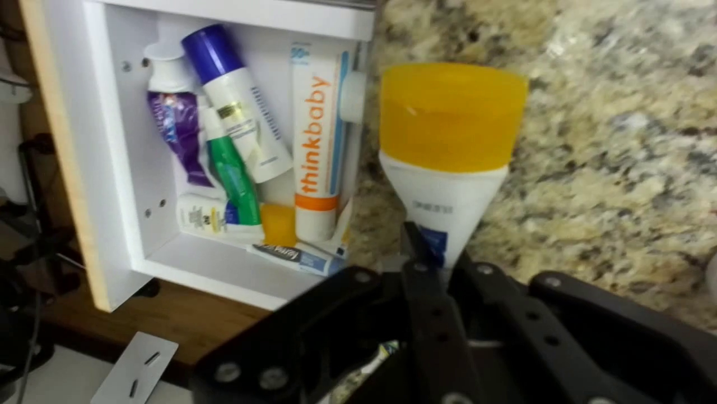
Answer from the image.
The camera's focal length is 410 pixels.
Q1. Locate the drawer and estimate the distance from the camera (centimetres).
A1. (107, 141), 32.9cm

Q2. Which is further into the scene, the spot at (133, 269) or the spot at (60, 44)?
A2. the spot at (133, 269)

Q3. distance camera the spot at (85, 359)
A3. 178.5cm

